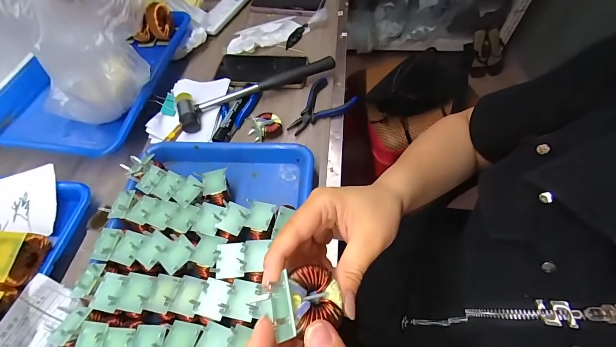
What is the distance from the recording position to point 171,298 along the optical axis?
279 millimetres

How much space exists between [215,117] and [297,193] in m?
0.199

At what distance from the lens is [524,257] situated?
196 millimetres

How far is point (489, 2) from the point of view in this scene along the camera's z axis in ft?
4.276

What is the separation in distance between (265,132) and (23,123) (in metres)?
0.369

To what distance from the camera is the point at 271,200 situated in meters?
0.377

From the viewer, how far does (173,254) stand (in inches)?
12.04

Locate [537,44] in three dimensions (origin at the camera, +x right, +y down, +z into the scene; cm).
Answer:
(108.8, -60.9, 131.7)

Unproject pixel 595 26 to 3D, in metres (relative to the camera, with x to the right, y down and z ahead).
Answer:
(1.233, -0.632, 1.195)

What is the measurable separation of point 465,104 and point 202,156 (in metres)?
0.634

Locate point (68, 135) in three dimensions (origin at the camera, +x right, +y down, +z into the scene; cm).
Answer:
(-37.0, -5.8, 43.0)

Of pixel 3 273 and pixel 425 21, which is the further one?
pixel 425 21

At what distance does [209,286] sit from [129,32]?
0.353m

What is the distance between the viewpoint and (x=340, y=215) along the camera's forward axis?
0.665ft

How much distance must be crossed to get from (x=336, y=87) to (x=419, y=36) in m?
1.195

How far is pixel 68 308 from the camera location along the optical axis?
286 mm

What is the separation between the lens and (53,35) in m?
0.304

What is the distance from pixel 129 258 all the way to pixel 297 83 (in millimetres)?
346

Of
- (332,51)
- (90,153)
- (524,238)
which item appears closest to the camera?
(524,238)

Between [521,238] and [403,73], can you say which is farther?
[403,73]

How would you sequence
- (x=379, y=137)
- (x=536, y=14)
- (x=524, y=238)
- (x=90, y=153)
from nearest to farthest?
1. (x=524, y=238)
2. (x=90, y=153)
3. (x=379, y=137)
4. (x=536, y=14)

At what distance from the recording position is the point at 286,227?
18.5 cm

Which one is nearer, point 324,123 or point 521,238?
point 521,238
